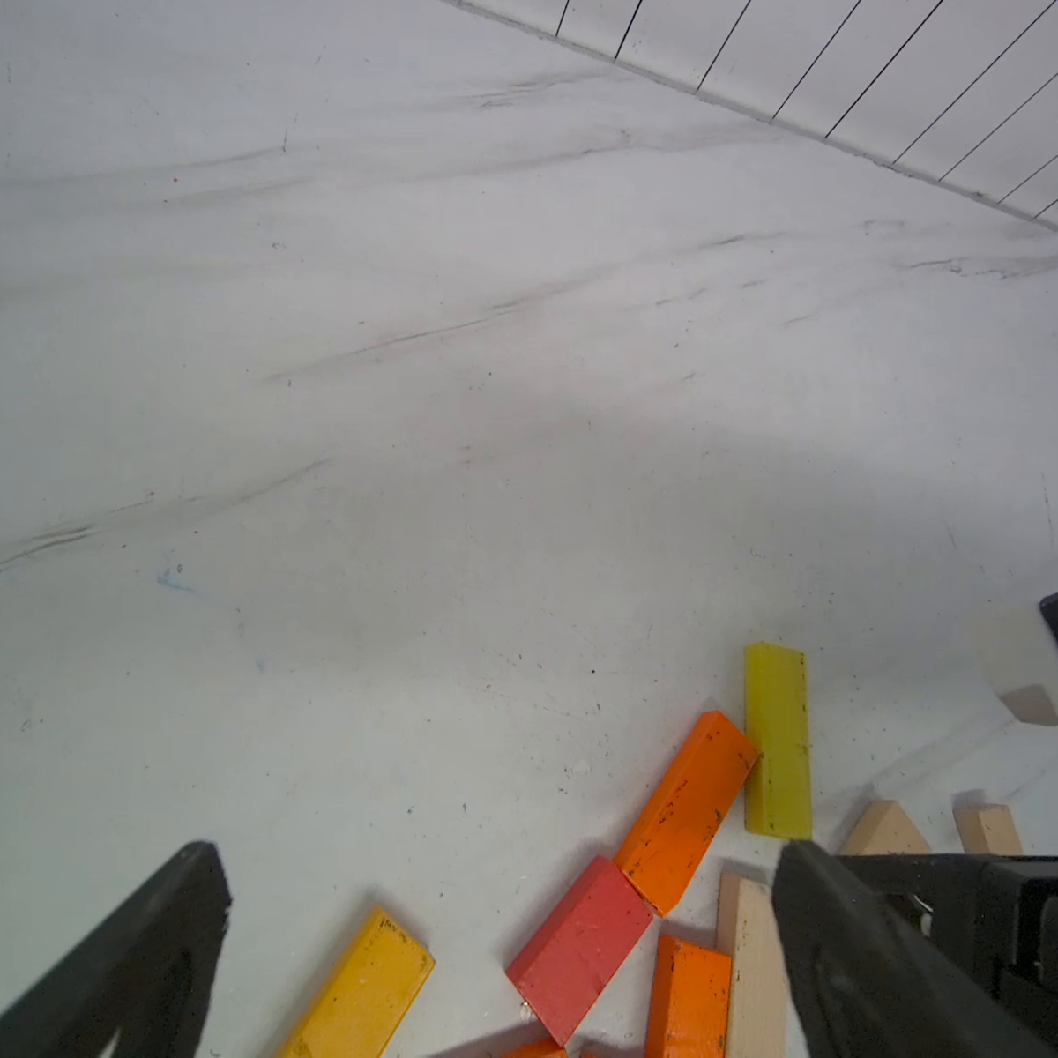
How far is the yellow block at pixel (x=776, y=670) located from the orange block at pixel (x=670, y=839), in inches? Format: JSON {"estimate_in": 4.0}
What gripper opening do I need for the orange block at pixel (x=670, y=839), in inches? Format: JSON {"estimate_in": 1.3}
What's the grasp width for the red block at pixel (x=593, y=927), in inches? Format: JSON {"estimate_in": 1.3}
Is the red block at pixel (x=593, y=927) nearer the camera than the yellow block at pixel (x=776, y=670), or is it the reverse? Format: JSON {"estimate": "red block"}
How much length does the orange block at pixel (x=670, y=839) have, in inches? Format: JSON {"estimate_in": 3.4}
